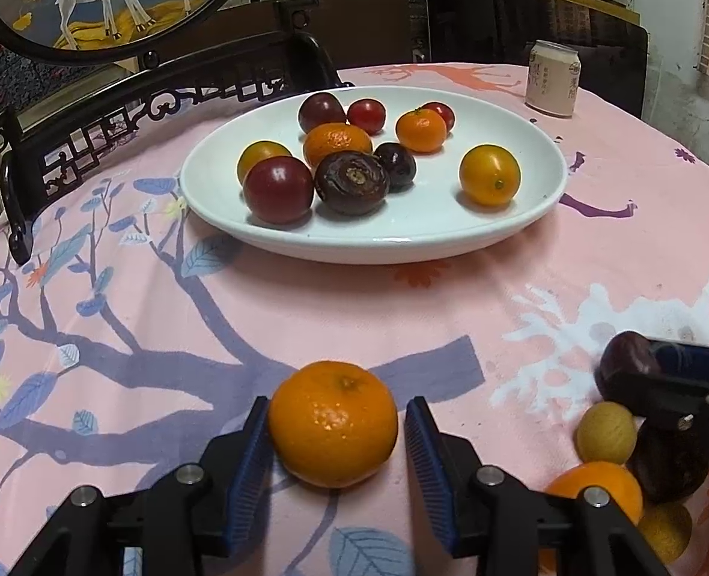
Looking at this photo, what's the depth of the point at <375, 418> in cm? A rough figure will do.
10
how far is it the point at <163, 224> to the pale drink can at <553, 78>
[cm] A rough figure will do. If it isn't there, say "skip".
43
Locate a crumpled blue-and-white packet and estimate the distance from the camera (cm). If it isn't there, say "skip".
skip
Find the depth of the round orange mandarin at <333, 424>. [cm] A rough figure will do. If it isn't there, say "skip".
10
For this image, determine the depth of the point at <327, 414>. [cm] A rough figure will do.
10
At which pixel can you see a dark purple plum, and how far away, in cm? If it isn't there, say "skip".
<623, 358>, 12 centimetres
